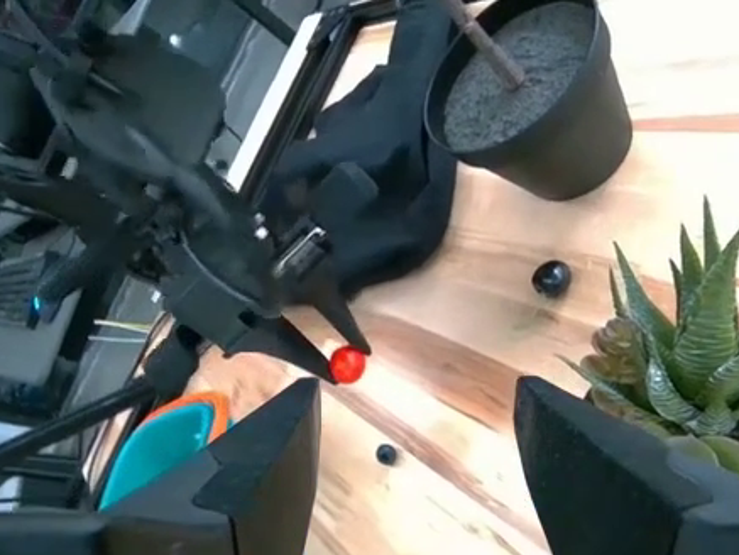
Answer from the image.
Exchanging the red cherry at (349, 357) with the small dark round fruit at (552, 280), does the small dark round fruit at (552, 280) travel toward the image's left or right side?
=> Left
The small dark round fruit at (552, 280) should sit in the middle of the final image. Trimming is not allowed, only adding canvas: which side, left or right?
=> Right
